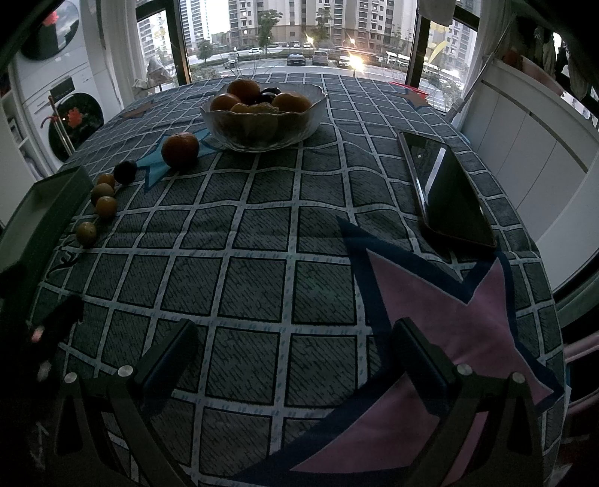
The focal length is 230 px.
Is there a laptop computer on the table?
No, there is no laptop computer on the table.
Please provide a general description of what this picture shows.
The picture shows a table covered with a checked cloth, holding a clear bowl of fruit, several loose round fruits and a dark phone, with windows overlooking buildings in the background.
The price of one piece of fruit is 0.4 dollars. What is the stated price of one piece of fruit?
0.4 dollars
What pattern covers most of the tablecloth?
The tablecloth is mostly covered with a checked pattern of dark squares divided by light lines.
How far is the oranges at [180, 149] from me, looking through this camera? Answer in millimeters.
177 mm.
